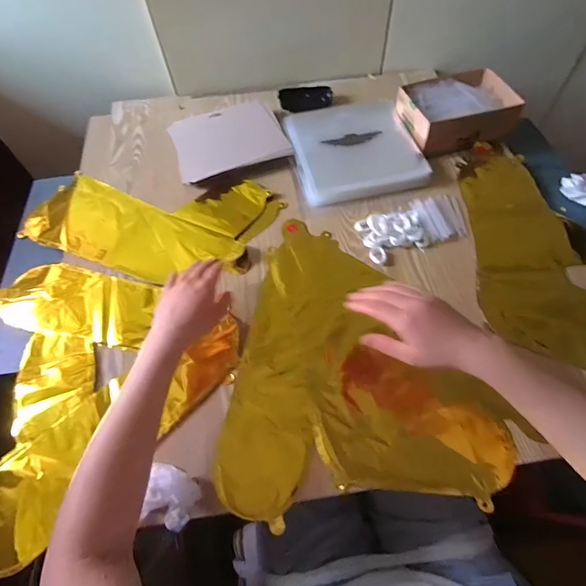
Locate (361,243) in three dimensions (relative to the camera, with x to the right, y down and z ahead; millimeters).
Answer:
(109, -78, 585)

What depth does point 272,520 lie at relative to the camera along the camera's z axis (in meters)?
0.402

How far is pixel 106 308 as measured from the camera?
1.769 feet

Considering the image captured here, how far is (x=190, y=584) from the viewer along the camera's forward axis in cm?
67.8

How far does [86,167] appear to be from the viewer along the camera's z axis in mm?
699

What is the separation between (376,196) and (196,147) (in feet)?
1.140

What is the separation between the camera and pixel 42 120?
3.040 ft

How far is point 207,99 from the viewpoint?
79.8 cm

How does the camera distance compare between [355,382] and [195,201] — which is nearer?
[355,382]

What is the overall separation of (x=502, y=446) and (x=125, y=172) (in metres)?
0.744

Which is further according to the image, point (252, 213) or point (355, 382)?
point (252, 213)

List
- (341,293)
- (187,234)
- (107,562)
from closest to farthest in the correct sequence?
1. (107,562)
2. (341,293)
3. (187,234)

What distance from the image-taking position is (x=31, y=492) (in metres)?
0.424

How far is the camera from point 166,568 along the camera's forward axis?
2.223ft

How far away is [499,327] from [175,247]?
499 millimetres

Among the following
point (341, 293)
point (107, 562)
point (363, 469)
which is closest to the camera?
point (107, 562)

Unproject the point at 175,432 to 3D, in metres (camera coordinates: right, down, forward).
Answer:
(-0.144, 0.172, 0.451)

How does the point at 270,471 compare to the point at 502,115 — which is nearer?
the point at 270,471

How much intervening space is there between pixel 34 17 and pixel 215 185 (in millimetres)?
615

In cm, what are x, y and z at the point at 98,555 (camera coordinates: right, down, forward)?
(-15.1, 20.5, 28.6)

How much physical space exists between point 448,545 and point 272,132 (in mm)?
730

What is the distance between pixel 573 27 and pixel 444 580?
1.186m

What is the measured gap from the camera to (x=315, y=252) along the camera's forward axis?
1.915ft
